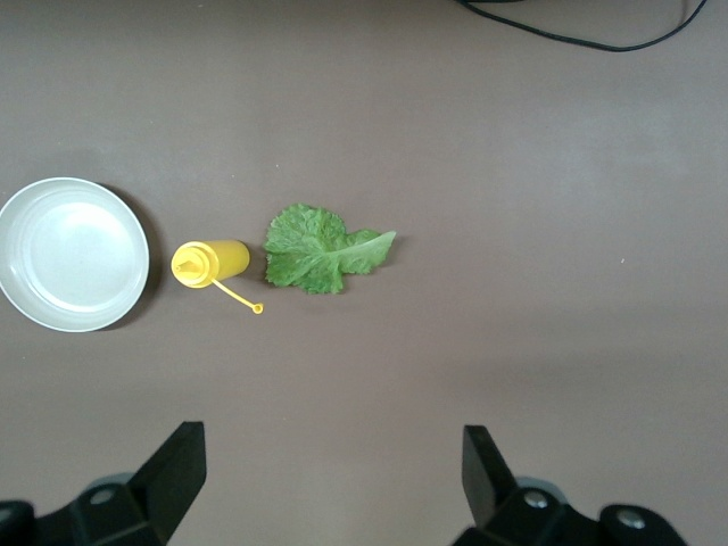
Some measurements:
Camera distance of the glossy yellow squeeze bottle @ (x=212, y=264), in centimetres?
About 44.4 cm.

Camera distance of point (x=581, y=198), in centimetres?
About 58.3 cm.

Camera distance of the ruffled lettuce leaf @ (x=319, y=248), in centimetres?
About 56.2 cm.

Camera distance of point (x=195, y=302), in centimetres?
About 59.1 cm.

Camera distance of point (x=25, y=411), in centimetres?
About 60.4 cm.

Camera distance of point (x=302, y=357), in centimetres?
About 60.2 cm.

